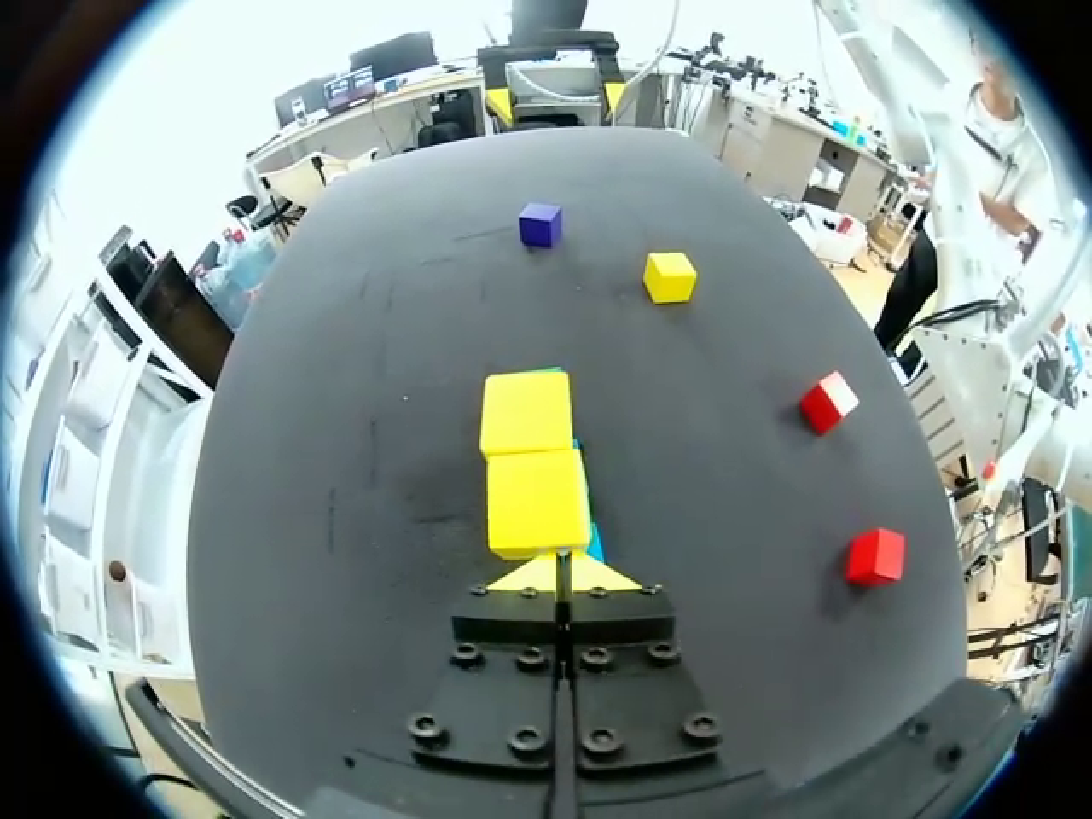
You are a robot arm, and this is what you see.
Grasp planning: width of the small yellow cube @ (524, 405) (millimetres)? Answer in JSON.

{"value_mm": 31}

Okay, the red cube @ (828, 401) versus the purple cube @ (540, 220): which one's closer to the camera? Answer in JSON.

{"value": "red cube"}

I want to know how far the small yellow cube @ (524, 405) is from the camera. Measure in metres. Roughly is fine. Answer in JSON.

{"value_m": 0.12}

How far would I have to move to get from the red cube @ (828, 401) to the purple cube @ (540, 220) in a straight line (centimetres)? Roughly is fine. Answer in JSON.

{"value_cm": 27}

